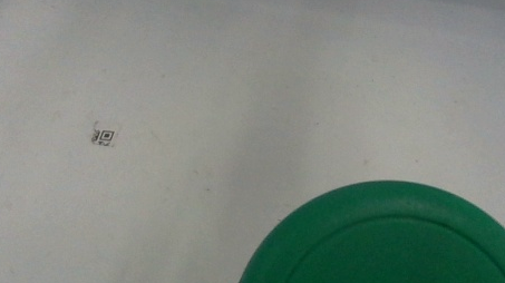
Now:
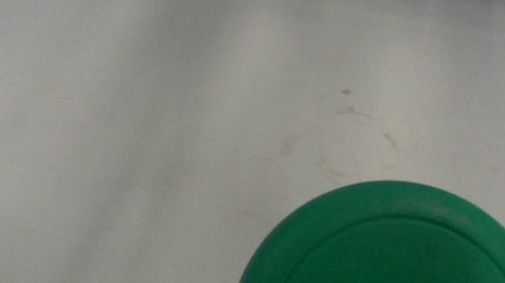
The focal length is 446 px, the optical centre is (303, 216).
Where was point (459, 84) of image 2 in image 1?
[73, 33]
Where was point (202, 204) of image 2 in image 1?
out of view
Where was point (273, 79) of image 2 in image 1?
out of view
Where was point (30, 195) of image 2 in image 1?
out of view
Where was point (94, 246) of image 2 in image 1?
out of view
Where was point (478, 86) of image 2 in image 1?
[92, 35]
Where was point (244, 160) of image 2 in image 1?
out of view
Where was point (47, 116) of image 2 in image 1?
out of view
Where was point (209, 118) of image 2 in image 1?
out of view
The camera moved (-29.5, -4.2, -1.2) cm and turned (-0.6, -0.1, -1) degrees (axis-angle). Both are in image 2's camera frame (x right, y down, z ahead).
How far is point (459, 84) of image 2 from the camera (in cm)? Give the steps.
Match in image 1: (73, 33)
Lens distortion: small
Corrected for the turn = (73, 33) rotated by (0.6, 0.1, 1) degrees = (76, 24)
Disparity in x = 76 − 459 = -383 px
Pixels from centre = 76 − 303 = -227 px
Depth = (focal length × move right − pixels from centre × move ahead) / disparity = (446 × (-29.5) − (-227) × (-1.2)) / (-383) = (-13157 − 272.4) / (-383) = -13429.4 / (-383) = 35.1 cm
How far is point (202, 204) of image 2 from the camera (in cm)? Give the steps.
Match in image 1: out of view, so can't triangulate
Estimated depth ≈ 27.7 cm
